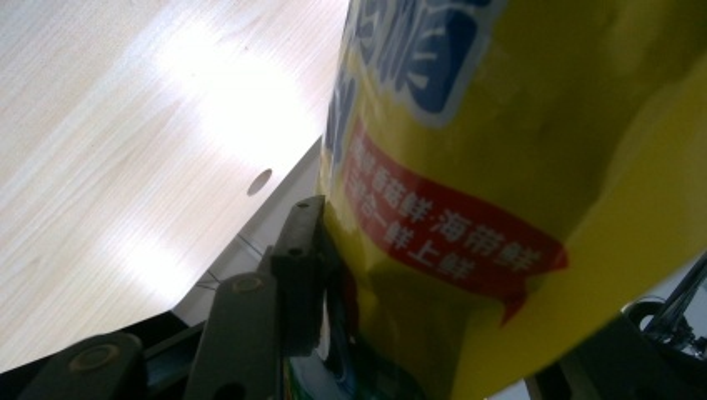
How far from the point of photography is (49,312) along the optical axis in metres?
0.34

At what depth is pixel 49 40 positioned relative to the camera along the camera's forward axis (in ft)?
0.55

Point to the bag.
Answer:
[519,167]

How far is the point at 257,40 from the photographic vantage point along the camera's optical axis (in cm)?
29.8

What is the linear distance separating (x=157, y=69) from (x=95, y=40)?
48 mm

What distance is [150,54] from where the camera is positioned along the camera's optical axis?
8.59 inches

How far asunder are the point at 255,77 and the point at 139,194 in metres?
0.15

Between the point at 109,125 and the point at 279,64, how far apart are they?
17.0cm

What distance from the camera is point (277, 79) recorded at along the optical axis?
372mm

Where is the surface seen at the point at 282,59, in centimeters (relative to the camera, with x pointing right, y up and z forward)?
(-6.8, 13.7, 35.2)

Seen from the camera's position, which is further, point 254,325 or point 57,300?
point 57,300

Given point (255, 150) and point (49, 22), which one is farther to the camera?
point (255, 150)

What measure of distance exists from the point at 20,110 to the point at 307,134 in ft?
1.40

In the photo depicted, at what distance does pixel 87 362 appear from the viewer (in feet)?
0.18

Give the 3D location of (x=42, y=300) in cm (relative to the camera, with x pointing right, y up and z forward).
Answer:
(-27.1, -8.8, 31.4)

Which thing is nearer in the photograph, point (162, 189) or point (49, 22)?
point (49, 22)

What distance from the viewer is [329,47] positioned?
0.42m

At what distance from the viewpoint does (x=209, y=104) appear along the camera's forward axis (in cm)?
30.6
